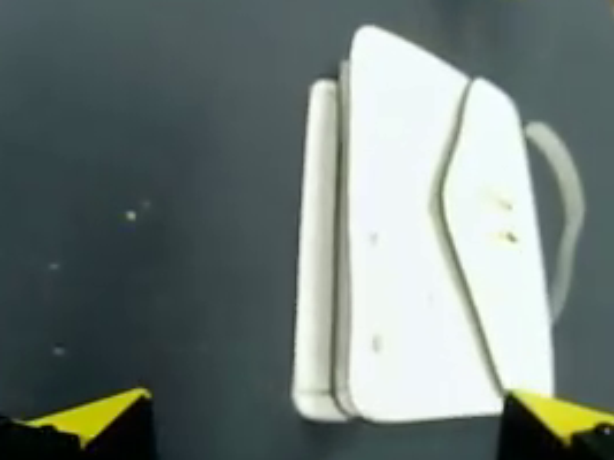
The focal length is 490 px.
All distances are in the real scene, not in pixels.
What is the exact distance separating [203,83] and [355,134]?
0.338ft

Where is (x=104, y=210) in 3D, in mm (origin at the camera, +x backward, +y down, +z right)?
(-222, -9, -98)

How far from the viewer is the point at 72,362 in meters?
0.193

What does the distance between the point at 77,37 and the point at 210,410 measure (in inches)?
8.53

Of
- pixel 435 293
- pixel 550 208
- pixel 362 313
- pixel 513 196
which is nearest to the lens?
pixel 362 313

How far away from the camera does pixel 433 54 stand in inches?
14.08

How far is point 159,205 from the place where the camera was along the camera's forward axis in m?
0.234

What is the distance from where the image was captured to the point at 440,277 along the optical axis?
8.51 inches

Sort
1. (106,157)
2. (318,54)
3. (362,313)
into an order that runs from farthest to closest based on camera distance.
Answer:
1. (318,54)
2. (106,157)
3. (362,313)

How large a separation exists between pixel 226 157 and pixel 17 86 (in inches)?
4.95

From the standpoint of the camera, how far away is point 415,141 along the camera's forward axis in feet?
0.784

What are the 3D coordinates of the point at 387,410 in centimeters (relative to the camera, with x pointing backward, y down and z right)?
(-18.2, 7.1, 3.1)

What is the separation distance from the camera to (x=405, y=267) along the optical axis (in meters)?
0.208

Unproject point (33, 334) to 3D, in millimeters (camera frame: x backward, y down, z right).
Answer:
(-189, 47, -122)

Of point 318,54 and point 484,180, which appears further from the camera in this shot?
point 318,54

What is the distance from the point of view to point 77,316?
20.0cm

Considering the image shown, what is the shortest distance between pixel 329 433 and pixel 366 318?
2.93 inches

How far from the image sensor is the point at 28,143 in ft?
0.713

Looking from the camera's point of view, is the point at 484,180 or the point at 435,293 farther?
the point at 484,180

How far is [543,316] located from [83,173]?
9.83 inches

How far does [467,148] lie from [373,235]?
3.51 inches

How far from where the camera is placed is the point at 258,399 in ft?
0.719

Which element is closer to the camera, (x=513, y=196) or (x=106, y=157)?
(x=106, y=157)
